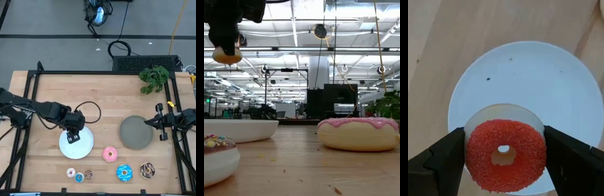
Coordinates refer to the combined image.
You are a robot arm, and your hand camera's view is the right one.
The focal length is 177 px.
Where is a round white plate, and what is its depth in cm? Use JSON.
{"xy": [527, 81], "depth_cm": 23.0}
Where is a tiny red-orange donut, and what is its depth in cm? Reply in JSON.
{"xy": [505, 155], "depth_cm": 9.4}
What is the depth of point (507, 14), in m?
0.226
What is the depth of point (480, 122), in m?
0.089
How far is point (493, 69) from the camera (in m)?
0.225
